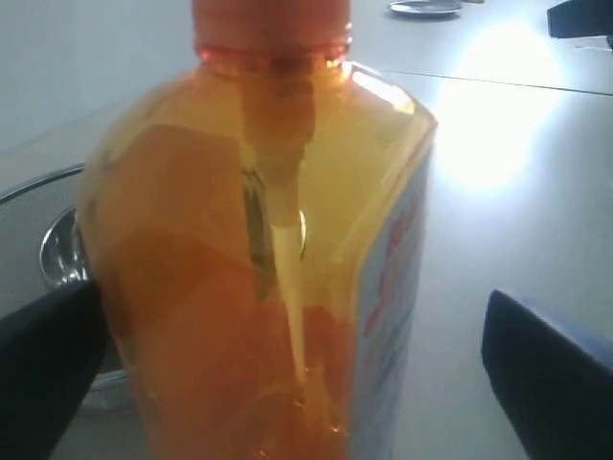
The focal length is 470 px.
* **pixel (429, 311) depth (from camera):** 33.0 cm
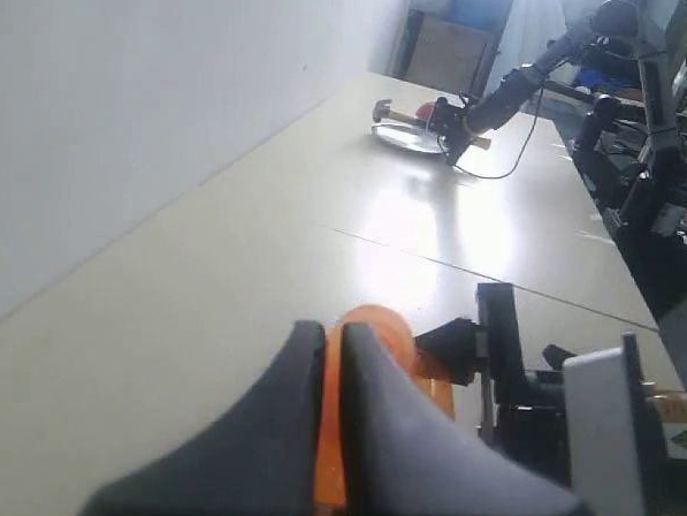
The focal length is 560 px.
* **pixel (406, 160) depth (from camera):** 118.2 cm
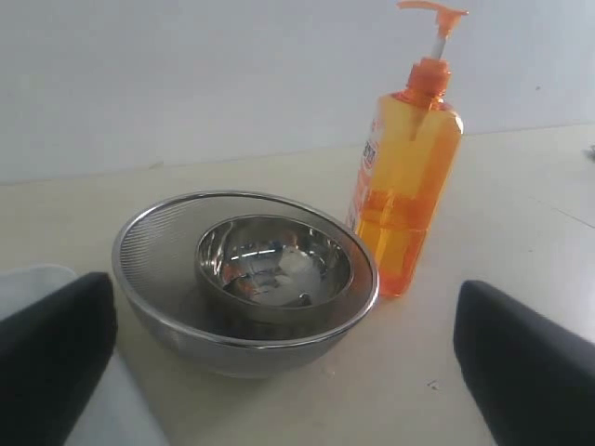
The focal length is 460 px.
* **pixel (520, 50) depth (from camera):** 104.6 cm
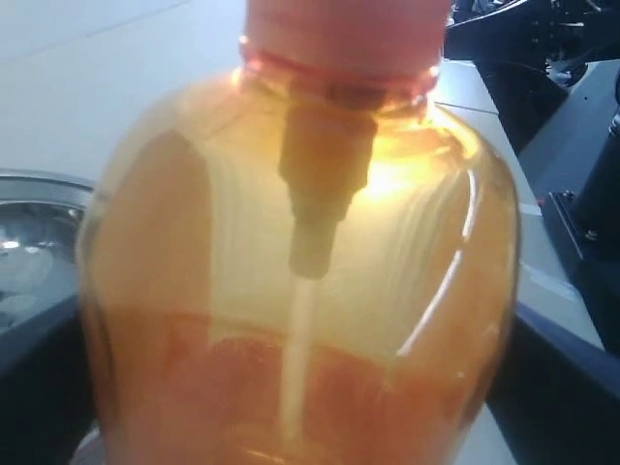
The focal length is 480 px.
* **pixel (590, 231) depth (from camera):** 41.3 cm
